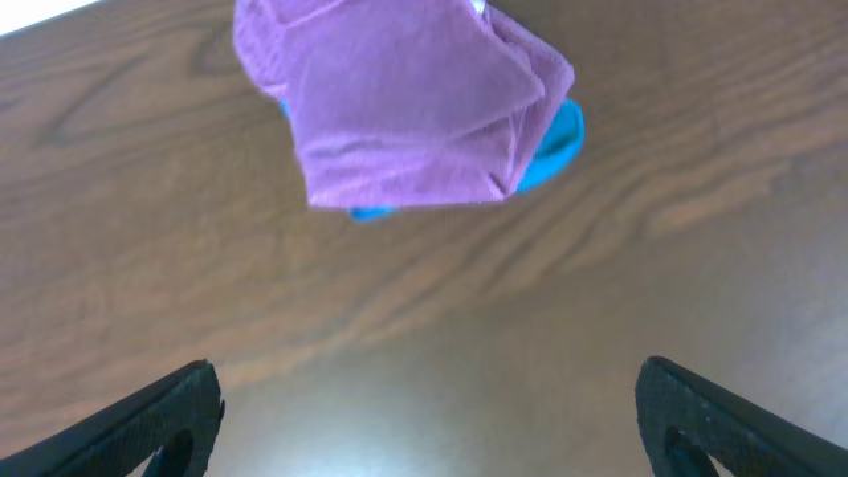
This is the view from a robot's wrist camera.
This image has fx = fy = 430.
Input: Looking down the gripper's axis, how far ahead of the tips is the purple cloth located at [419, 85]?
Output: 0.214 m along the approach axis.
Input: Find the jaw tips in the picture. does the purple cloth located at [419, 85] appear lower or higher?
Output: In the picture, the purple cloth located at [419, 85] appears higher than the jaw tips.
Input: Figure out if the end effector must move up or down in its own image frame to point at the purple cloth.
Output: Needs to go up.
